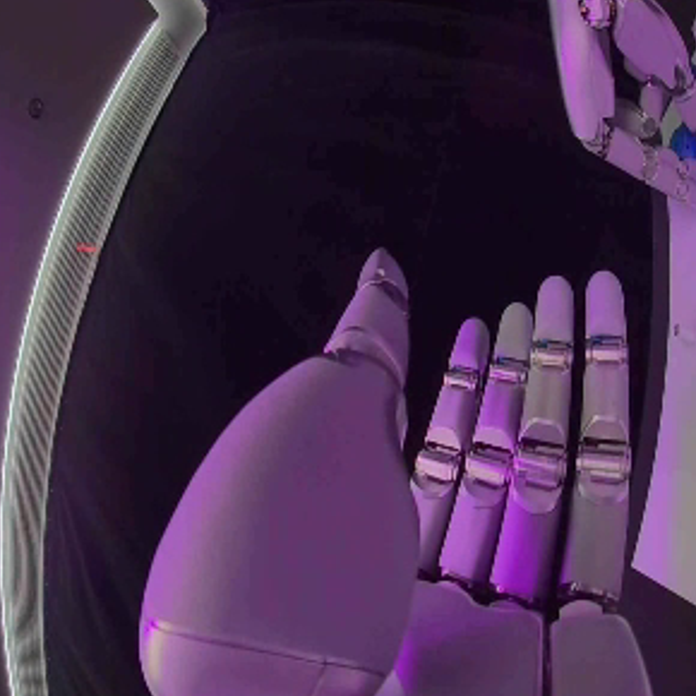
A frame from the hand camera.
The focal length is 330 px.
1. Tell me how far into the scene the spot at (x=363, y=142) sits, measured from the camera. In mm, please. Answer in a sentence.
As far as I can tell, the spot at (x=363, y=142) is 728 mm from the camera.
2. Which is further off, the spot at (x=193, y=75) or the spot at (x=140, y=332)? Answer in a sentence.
Of the spot at (x=193, y=75) and the spot at (x=140, y=332), the one with the larger depth is the spot at (x=193, y=75).
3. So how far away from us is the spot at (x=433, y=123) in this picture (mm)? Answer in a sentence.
From the viewpoint of this photo, the spot at (x=433, y=123) is 685 mm away.
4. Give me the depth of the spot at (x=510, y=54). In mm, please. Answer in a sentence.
The spot at (x=510, y=54) appears at a camera distance of 686 mm.
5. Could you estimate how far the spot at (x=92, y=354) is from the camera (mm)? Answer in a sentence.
The depth of the spot at (x=92, y=354) is 880 mm.
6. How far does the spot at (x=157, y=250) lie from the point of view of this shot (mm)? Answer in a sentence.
Measured from the camera, the spot at (x=157, y=250) is 875 mm away.
